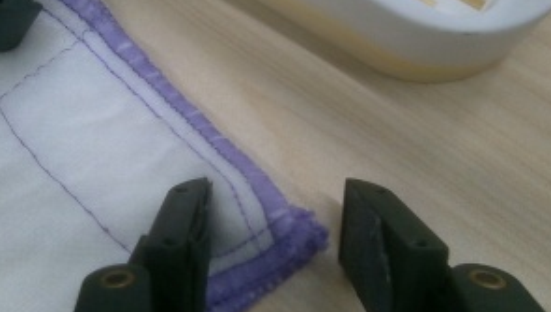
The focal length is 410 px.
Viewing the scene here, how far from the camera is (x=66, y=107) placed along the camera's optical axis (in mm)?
107

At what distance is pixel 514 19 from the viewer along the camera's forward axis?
108 mm

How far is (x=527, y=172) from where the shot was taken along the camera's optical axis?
0.405 feet

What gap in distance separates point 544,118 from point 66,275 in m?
0.140

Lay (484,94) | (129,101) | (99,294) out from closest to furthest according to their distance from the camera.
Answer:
(99,294)
(129,101)
(484,94)

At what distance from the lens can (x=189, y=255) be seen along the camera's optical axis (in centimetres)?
6.9

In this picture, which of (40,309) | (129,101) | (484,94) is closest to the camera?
(40,309)

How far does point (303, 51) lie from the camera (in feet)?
0.438

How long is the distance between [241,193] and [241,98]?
0.041 m

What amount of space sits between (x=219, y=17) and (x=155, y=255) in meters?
0.093

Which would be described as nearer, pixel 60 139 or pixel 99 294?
pixel 99 294

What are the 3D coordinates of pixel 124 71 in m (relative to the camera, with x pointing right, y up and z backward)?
(-0.042, 0.023, -0.111)

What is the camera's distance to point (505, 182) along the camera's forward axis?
12.2 cm

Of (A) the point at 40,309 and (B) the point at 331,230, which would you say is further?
(B) the point at 331,230

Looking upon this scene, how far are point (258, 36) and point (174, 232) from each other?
83mm

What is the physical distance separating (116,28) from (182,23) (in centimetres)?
2.2

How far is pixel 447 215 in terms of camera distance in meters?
0.118

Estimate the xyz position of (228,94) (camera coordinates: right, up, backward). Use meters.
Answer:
(-0.015, 0.019, -0.128)

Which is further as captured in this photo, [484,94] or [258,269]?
[484,94]

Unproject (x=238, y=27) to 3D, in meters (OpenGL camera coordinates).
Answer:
(-0.013, 0.042, -0.135)

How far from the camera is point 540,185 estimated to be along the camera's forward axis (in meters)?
0.122

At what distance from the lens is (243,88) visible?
5.06 inches
